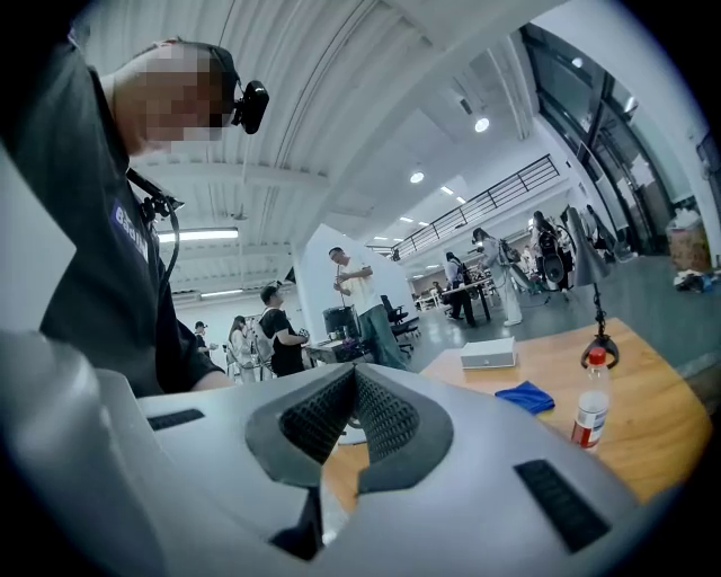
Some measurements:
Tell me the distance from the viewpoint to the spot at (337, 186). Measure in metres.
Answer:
roughly 1.994 metres
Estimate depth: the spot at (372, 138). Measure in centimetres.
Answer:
roughly 138.4 centimetres
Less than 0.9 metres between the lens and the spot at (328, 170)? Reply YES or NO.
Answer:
NO
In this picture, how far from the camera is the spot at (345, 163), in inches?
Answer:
roughly 67.7 inches
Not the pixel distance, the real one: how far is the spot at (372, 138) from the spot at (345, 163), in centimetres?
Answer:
roughly 44.9 centimetres
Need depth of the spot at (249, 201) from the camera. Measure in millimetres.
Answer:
roughly 2031 millimetres
